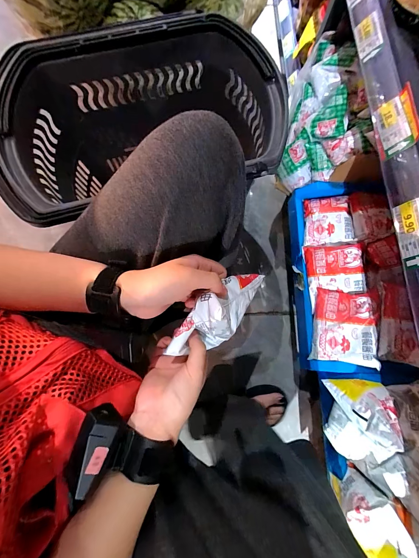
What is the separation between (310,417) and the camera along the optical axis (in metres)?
0.662

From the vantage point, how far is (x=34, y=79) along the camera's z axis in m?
0.471

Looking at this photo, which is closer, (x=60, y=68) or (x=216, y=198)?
(x=216, y=198)

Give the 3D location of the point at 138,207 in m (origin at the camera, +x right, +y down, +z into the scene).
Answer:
(-0.068, -0.070, 0.243)

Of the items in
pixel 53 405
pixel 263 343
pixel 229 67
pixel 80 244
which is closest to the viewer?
pixel 53 405

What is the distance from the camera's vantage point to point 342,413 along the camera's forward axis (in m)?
0.451

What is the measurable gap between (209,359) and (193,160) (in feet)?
1.899

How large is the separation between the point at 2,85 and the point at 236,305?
57.7 cm

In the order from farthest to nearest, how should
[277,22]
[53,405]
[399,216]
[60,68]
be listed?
[277,22] > [60,68] > [399,216] > [53,405]

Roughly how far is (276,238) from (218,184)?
0.571 meters

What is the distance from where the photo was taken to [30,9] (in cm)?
46.6

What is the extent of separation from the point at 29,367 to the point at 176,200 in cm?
22.8

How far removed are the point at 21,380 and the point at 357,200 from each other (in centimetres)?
64.2

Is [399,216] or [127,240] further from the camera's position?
[399,216]

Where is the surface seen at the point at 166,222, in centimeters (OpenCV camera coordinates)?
(-4.2, -5.6, 24.9)

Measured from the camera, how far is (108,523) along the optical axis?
0.228 metres

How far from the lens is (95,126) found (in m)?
0.595

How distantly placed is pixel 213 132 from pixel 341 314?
41.0 centimetres

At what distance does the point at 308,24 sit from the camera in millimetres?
746

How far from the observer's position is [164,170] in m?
0.230

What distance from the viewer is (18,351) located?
26.8 centimetres

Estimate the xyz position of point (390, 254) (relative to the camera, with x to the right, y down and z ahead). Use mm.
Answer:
(344, -48, 484)

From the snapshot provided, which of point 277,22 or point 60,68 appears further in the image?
point 277,22
